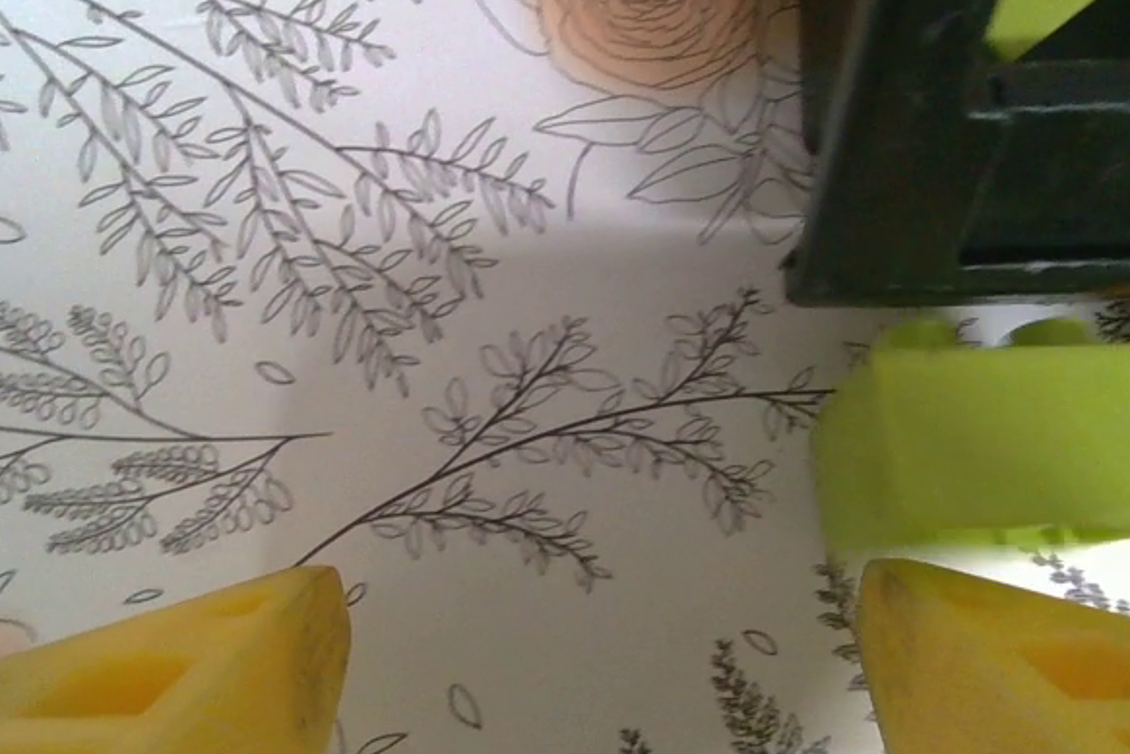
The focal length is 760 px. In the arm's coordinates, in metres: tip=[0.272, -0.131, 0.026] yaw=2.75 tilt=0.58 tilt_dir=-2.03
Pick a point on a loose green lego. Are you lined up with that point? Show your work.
Loose green lego: pixel (1010, 446)
Where the gripper would land: (599, 573)
Offset right in the image ≈ 0.044 m
Offset up in the image ≈ 0.018 m
Image right, in the arm's axes = (cos(yaw), sin(yaw)) = (cos(2.75), sin(2.75)) = (-0.924, 0.382)
Image up, in the arm's axes = (-sin(yaw), cos(yaw)) = (-0.382, -0.924)
Move = offset right · image right + offset up · image up = 0.044 · (-0.924, 0.382) + 0.018 · (-0.382, -0.924) = (-0.048, 0.000) m
Target = tip + move = (0.272, -0.131) + (-0.048, 0.000) = (0.224, -0.131) m
Length of the move = √((-0.048)² + 0.000²) = 0.048 m
Lined up (within 0.02 m)? 0.048 ≥ 0.02, so no
